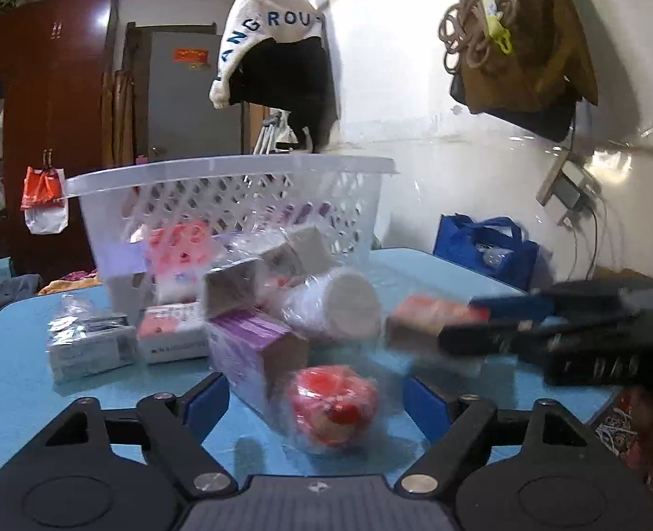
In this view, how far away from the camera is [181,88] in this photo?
7.562 feet

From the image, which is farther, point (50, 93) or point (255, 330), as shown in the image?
point (50, 93)

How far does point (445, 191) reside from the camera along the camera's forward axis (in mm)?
925

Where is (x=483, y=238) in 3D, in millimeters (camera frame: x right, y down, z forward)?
(379, -70, 788)

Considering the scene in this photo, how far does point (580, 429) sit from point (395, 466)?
0.299 feet

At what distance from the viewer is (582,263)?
1.916 feet

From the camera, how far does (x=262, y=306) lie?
0.195 meters

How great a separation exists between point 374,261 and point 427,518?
16.04 inches

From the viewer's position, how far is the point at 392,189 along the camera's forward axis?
1141mm

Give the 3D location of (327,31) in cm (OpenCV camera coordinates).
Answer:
(1.5, -106.6, 133.4)

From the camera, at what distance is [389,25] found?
99.2 cm

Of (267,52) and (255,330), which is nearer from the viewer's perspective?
(255,330)

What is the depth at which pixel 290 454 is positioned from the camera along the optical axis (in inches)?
5.50

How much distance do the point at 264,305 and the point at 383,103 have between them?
1.103 m

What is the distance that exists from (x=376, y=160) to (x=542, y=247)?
587 millimetres

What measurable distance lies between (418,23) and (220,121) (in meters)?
2.060

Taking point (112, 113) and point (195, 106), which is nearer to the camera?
point (112, 113)

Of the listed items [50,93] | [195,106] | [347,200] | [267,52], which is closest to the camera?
[347,200]

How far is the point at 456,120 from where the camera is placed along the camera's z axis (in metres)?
0.844

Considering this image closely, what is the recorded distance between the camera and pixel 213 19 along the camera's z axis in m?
2.374

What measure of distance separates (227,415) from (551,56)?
64.3 centimetres

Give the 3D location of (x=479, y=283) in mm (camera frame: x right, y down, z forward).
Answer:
(178, 18, 381)

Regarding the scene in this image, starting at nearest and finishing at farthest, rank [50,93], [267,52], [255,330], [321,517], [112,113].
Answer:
[321,517], [255,330], [267,52], [50,93], [112,113]
